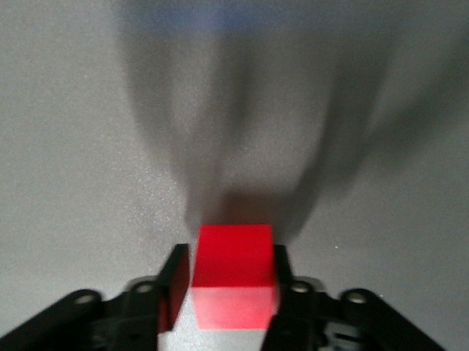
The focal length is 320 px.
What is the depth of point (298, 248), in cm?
16.5
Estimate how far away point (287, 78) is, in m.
0.116
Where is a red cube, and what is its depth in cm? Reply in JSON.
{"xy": [234, 284], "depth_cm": 13.2}
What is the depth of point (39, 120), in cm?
12.9
